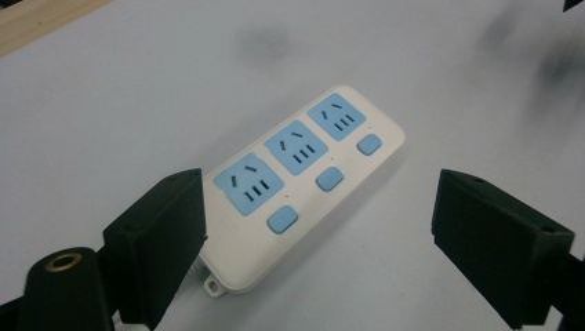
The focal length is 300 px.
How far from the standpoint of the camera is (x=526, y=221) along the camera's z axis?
67mm

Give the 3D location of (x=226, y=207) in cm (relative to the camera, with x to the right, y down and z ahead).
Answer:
(-4.1, 2.6, 18.6)

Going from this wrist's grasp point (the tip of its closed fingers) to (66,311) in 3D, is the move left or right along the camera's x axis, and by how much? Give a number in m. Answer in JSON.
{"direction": "left", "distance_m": 0.047}

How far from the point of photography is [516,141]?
0.875 feet

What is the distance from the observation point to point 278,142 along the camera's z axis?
0.690 ft

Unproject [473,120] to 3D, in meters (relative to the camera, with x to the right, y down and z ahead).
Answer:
(0.167, -0.042, 0.274)

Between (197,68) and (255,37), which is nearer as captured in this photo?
(197,68)

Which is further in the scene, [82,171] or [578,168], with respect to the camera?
[578,168]

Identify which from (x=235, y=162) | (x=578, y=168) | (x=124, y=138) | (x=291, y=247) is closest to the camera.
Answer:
(x=291, y=247)

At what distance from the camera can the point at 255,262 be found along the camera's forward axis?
17.3 cm

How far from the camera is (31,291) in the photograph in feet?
0.175

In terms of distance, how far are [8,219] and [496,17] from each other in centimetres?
50.2

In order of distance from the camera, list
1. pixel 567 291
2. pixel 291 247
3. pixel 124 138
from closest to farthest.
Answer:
pixel 567 291
pixel 291 247
pixel 124 138

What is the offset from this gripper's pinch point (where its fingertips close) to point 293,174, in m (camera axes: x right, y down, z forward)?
(-0.009, -0.002, 0.087)

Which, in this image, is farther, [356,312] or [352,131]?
[352,131]

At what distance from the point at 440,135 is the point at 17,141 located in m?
0.343

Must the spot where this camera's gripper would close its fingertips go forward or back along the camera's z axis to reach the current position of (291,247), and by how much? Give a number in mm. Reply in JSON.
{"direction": "forward", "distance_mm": 67}

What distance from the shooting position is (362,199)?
8.99 inches

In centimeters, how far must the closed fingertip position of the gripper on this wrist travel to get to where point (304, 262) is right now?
10.7

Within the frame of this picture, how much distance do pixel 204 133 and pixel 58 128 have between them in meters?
0.114

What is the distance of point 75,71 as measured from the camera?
0.263 metres

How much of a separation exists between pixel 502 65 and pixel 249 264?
32.6 centimetres

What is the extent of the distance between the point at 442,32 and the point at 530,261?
1.095 ft

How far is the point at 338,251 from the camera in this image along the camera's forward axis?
20.9 centimetres

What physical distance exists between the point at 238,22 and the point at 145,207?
0.283 metres

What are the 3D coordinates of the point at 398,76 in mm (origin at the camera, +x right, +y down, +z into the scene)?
(103, -87, 292)

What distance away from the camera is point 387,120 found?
0.749 ft
